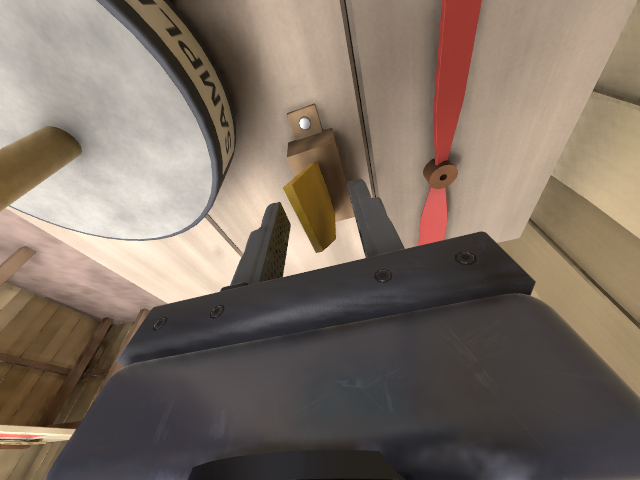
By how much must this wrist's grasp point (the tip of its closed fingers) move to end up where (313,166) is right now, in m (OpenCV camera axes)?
(-0.003, -0.025, -0.001)

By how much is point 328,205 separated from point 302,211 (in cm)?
9.5

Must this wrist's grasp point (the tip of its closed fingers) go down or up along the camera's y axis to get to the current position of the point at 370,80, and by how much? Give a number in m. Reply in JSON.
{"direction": "up", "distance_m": 0.095}

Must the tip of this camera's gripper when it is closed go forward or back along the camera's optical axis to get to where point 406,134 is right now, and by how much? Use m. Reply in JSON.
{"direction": "forward", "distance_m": 0.047}

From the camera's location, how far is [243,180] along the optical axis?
0.225 meters

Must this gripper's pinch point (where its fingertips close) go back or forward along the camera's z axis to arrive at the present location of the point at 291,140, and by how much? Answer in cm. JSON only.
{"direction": "forward", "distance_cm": 4.5}

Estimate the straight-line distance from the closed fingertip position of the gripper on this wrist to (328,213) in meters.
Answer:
0.020

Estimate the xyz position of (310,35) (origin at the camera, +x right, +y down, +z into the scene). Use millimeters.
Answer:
(-6, -134, 150)

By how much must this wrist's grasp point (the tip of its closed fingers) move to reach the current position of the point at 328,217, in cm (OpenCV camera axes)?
(0.8, 0.8, 1.1)

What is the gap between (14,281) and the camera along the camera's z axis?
5.031 ft

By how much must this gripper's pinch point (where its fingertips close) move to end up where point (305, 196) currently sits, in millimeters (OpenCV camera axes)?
(-5, 5, -53)

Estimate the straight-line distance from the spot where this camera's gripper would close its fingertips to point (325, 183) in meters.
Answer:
0.053

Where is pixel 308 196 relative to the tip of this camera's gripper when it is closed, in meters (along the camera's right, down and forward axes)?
(-0.004, 0.003, -0.046)

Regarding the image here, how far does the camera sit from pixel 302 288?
6.7 cm

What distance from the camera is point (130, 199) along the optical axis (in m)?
0.163

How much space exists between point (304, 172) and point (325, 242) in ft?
0.125

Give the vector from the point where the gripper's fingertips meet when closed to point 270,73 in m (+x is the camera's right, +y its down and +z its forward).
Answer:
(-0.034, -0.095, 0.009)

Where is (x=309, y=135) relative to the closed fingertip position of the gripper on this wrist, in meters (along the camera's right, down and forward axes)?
(-0.007, -0.064, 0.038)

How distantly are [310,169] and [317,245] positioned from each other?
0.053m

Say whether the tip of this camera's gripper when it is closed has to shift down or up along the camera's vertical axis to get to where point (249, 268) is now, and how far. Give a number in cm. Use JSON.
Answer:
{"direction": "down", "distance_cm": 3.7}
